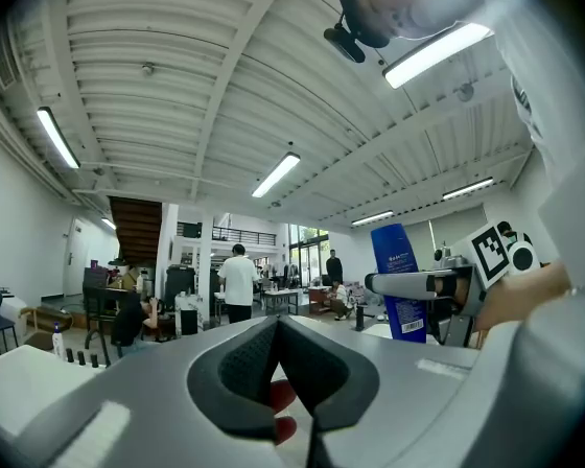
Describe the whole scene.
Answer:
A wide-angle view shows a bright workshop-like room with long ceiling lights, tables and assorted equipment. Several people are standing, sitting or crouching in the background. Dark gripper fingers fill the bottom center, and a blue bottle is held in another gripper on the right.
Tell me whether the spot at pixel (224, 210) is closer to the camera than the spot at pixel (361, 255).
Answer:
yes
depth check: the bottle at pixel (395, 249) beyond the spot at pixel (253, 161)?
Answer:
no
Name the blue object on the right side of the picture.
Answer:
It is a blue plastic bottle with a white barcode label near its bottom.
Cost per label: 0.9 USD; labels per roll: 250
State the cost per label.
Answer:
0.9 USD
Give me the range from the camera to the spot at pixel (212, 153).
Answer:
around 1.98 m
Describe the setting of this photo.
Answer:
It is a large indoor workspace with white walls and a high, ribbed white ceiling.
